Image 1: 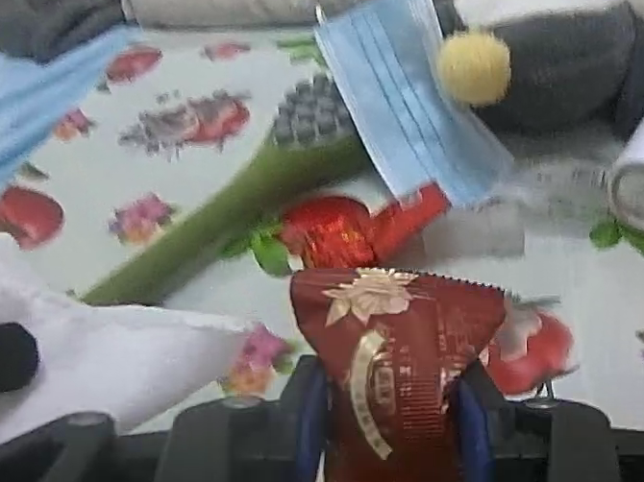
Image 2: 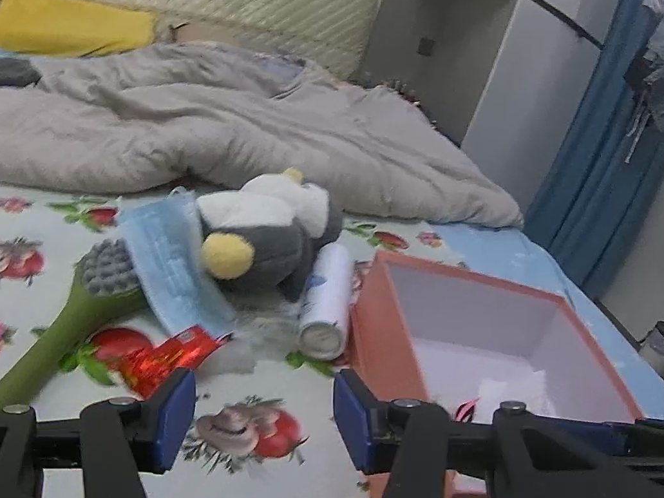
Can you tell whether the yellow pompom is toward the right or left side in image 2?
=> left
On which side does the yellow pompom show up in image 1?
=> right
